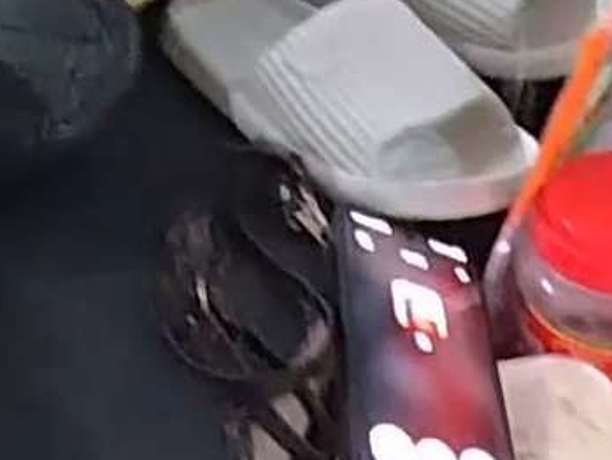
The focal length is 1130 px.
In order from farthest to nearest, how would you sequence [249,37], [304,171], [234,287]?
1. [249,37]
2. [304,171]
3. [234,287]

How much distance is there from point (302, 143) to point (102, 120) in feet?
0.332

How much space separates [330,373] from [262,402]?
0.032 metres

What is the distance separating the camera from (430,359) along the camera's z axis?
0.472 meters

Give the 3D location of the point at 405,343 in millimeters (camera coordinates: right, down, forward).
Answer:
(42, 47, 470)

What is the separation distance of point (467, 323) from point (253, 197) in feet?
0.395

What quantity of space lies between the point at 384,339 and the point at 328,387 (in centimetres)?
3.3

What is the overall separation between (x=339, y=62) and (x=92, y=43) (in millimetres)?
116

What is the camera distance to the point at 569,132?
0.476 m

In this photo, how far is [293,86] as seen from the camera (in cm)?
55.2

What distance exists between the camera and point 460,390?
0.466 meters

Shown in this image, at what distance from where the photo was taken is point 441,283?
50.9 cm

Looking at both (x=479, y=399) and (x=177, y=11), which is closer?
(x=479, y=399)

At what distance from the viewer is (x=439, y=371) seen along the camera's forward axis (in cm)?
47.0

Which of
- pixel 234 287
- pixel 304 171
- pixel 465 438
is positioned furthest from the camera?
pixel 304 171

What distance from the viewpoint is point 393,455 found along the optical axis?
0.423 meters

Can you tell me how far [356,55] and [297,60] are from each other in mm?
30

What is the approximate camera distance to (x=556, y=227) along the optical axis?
491 millimetres

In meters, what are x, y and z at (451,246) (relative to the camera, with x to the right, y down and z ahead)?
(0.069, 0.008, 0.528)

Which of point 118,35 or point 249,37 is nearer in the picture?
point 118,35

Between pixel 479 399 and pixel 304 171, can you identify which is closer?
pixel 479 399

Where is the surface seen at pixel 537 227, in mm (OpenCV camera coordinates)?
(105, -1, 504)

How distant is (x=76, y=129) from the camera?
19.55 inches
